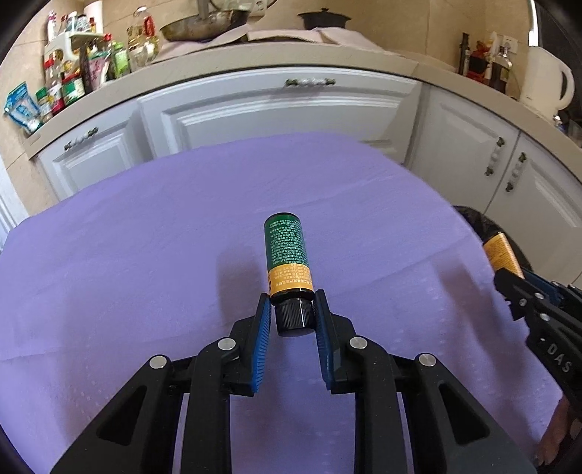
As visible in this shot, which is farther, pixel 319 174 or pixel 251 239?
pixel 319 174

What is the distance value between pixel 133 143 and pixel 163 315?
51.2 centimetres

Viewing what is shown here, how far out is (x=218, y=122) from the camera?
452 millimetres

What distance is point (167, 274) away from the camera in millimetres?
162

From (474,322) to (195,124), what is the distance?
1.869ft

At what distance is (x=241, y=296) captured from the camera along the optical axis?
151mm

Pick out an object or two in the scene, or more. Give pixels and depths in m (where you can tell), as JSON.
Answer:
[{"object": "green bottle", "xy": [286, 254], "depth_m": 0.118}, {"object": "orange bottle", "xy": [499, 251]}, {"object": "purple cloth", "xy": [139, 273], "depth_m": 0.161}]

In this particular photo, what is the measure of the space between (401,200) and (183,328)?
23.3 centimetres

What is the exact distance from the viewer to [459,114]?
0.45 metres

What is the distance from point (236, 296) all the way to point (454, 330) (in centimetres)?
15.9

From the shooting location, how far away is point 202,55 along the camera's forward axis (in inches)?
13.87

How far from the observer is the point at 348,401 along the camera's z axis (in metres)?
0.10

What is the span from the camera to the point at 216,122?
451 millimetres

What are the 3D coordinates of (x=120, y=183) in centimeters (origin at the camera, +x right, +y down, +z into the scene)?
(-25.4, -8.2, 26.4)

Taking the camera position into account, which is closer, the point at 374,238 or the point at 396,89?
the point at 374,238

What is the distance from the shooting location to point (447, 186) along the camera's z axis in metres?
0.59

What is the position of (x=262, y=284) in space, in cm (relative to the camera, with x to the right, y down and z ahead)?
(-2.0, 3.3, 15.7)

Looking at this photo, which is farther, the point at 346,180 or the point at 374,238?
the point at 346,180
